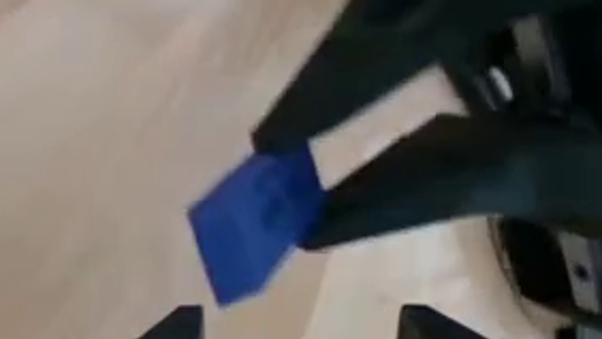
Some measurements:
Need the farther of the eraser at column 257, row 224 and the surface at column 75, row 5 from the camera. The surface at column 75, row 5.
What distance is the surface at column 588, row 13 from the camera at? 16.9cm.
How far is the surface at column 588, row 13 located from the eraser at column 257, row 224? 9.5cm.
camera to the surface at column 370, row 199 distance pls 16.0cm.
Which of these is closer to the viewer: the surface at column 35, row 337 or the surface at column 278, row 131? The surface at column 278, row 131.
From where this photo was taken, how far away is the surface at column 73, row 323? 21.6cm.
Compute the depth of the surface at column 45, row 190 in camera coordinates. 22.6cm.
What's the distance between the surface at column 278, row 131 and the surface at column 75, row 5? 16.3cm.
